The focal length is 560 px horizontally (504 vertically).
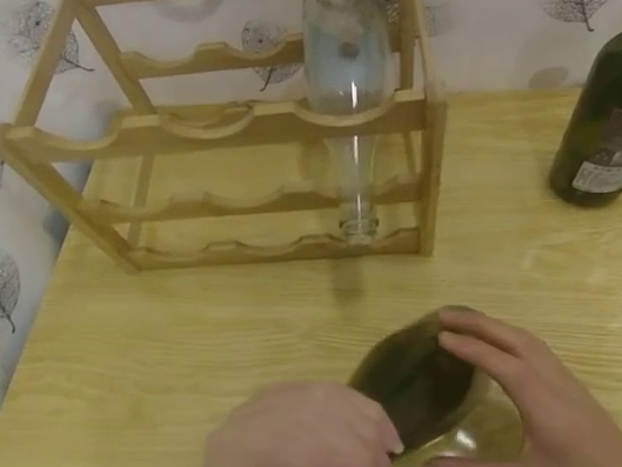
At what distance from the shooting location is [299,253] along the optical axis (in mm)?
567

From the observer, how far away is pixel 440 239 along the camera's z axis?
0.581 metres

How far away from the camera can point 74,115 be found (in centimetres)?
69.5

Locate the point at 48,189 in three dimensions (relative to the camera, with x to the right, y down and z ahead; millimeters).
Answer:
(-223, -41, 471)

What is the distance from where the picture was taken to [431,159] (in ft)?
1.393

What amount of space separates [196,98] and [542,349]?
73.8cm

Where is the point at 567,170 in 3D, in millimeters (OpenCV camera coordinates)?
(256, -69, 555)

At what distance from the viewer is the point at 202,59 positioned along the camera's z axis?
0.597m

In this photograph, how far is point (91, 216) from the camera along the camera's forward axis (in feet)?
1.636

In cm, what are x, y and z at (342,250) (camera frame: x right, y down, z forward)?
(3.1, 1.9, 56.8)

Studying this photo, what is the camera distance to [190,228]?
658 millimetres

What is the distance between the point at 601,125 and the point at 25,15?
0.586 m

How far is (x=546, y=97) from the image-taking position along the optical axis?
0.667 meters

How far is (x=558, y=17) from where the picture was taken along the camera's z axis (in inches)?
22.44
